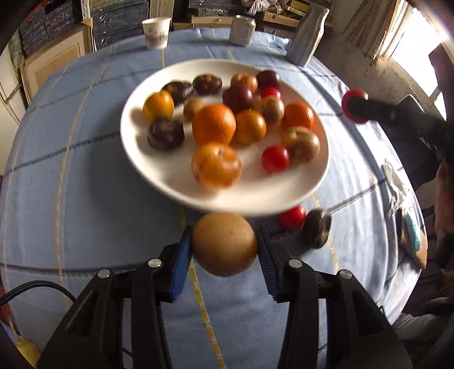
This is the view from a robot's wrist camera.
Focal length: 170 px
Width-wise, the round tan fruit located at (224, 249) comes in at 42 mm.
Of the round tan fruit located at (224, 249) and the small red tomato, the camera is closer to the round tan fruit.
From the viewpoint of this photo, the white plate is 163 mm away.
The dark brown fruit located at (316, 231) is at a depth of 145 mm.
